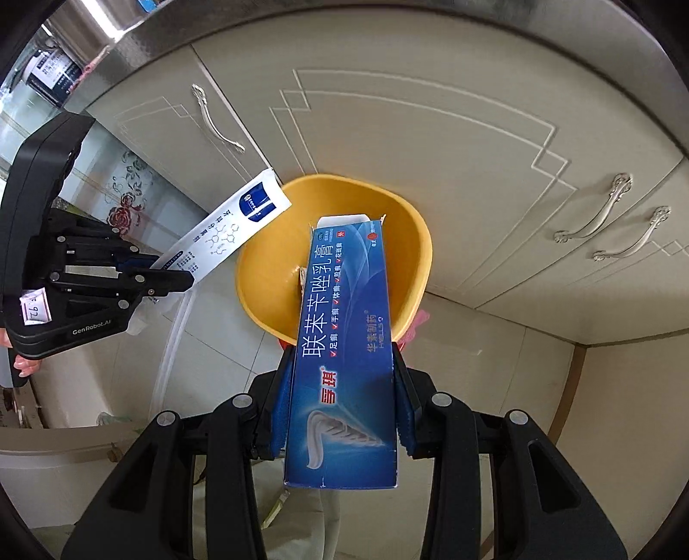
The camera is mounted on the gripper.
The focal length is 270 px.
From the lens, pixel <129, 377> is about 28.5 in away.
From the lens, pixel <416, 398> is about 3.1 in away.
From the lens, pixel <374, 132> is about 8.6 in away.
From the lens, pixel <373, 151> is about 9.7 in away.
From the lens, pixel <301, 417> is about 3.4 in away.
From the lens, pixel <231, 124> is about 10.6 in away.
